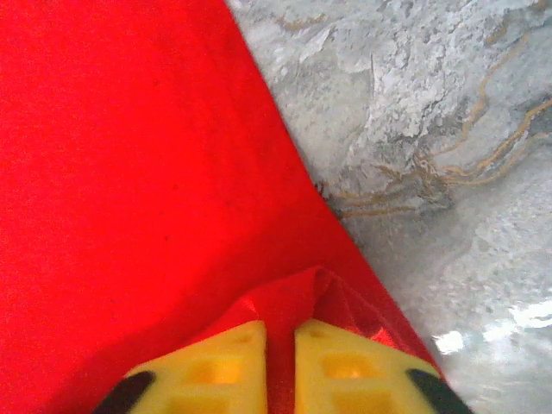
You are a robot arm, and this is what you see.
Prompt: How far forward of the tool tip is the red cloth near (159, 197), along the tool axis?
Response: Approx. 6.8 centimeters.

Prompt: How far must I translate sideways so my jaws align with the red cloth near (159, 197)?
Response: Should be 5.3 centimeters to the left.

